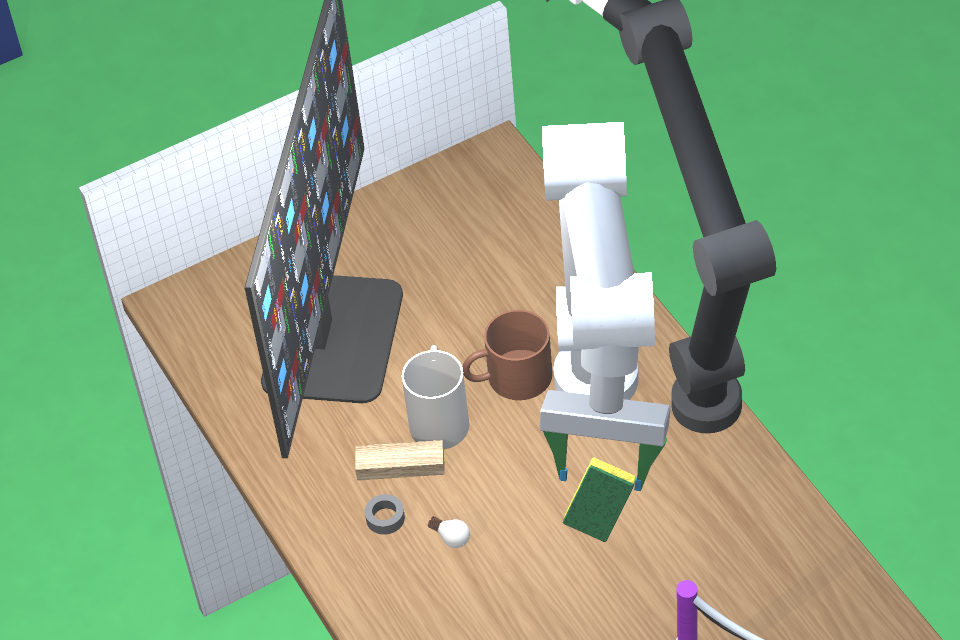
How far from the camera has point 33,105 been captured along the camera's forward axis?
16.357 feet

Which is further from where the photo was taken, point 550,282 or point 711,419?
point 550,282

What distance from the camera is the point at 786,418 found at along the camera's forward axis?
171.35 inches

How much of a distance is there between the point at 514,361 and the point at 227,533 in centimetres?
92.4

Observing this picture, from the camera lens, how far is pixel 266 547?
13.538 feet

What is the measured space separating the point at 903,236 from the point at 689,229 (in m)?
0.399

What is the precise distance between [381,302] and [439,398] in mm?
290

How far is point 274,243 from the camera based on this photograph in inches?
119.95

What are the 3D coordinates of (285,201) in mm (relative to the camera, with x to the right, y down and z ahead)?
(-244, -149, 3089)

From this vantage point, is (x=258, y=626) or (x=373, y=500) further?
(x=258, y=626)

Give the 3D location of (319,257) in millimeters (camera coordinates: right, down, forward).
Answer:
(-216, -84, 3309)

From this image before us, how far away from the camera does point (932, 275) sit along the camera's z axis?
453.8cm

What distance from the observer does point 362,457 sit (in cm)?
329.1

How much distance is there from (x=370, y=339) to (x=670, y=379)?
1.388 feet

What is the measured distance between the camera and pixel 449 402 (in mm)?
3250

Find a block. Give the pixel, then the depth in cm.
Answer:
[399,460], 328.3 cm

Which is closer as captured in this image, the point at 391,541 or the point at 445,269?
the point at 391,541

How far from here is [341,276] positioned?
3517mm
